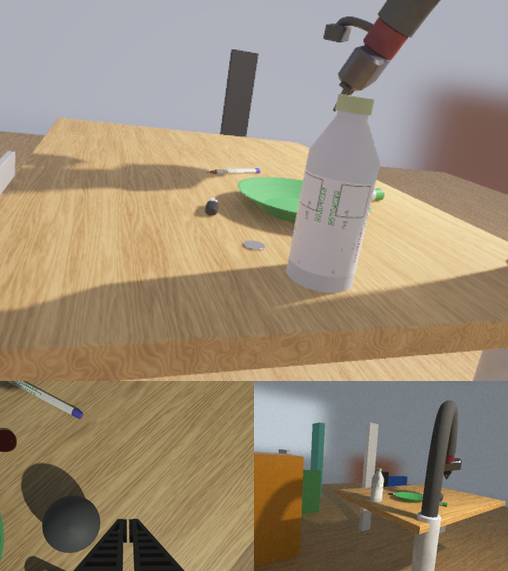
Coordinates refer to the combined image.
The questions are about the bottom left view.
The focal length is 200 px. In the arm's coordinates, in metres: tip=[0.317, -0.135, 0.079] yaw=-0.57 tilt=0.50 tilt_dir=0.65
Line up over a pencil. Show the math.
Pencil: at (48, 398)
Spot straight below the gripper: (107, 506)
Error right in the image: about -0.068 m
Error up in the image: about 0.124 m
Image right, in the arm's axes = (cos(yaw), sin(yaw)) = (cos(-0.57), sin(-0.57)) = (0.842, -0.540)
Image up, in the arm's axes = (-sin(yaw), cos(yaw)) = (0.540, 0.842)
Move = error right * image right + error up * image up = -0.068 * (0.842, -0.540) + 0.124 * (0.540, 0.842) = (0.010, 0.141) m
Goal = tip + move = (0.317, -0.135) + (0.010, 0.141) = (0.327, 0.006) m
Distance to move = sqrt(0.010^2 + 0.141^2) = 0.141 m
Lined up before the move (within 0.02 m)? 0.141 >= 0.02, so no
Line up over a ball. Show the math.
Ball: at (71, 524)
Spot straight below the gripper: (107, 506)
Error right in the image: about -0.036 m
Error up in the image: about -0.011 m
Image right, in the arm's axes = (cos(yaw), sin(yaw)) = (cos(-0.57), sin(-0.57)) = (0.842, -0.540)
Image up, in the arm's axes = (-sin(yaw), cos(yaw)) = (0.540, 0.842)
Move = error right * image right + error up * image up = -0.036 * (0.842, -0.540) + (-0.011) * (0.540, 0.842) = (-0.036, 0.010) m
Goal = tip + move = (0.317, -0.135) + (-0.036, 0.010) = (0.281, -0.125) m
Distance to move = sqrt((-0.036)^2 + 0.010^2) = 0.037 m
Lined up before the move (within 0.02 m)? 0.037 >= 0.02, so no
